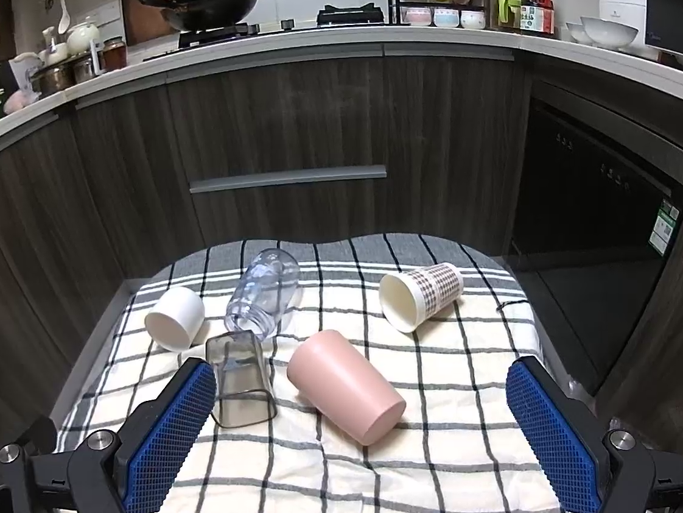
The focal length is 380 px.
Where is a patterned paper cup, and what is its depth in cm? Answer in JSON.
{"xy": [419, 295], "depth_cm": 42.4}
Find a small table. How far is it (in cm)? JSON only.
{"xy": [526, 325], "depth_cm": 45.1}
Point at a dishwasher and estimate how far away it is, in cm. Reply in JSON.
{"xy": [598, 178], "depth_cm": 64.2}
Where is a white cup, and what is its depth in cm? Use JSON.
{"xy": [175, 318], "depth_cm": 40.4}
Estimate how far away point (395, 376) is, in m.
0.40
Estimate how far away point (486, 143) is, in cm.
100.7
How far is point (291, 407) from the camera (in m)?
0.37
